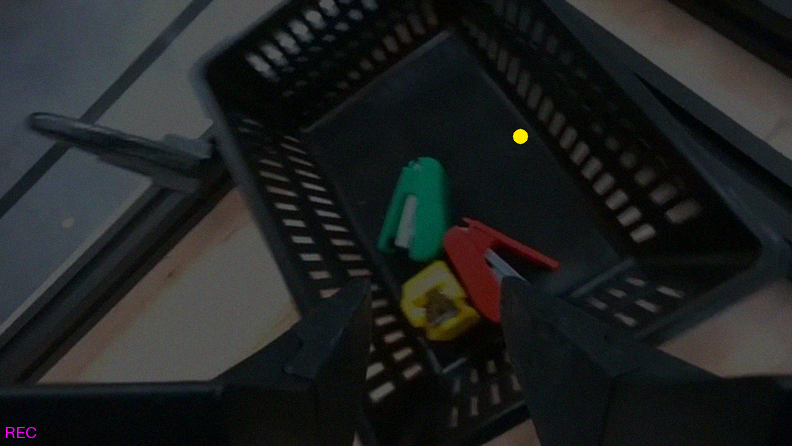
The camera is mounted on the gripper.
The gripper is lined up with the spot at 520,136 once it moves 4 cm to the right and 3 cm up.
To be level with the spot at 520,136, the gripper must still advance 7 cm.
